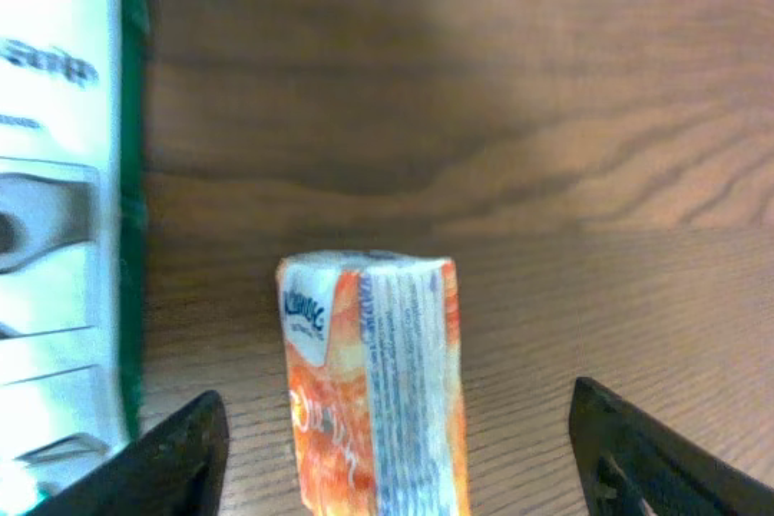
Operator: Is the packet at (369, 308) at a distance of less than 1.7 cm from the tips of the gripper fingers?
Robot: No.
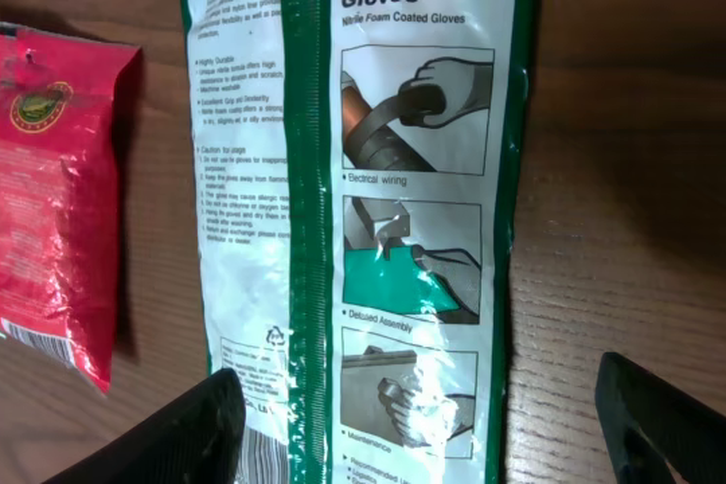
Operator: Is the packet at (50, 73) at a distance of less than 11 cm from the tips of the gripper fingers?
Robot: No.
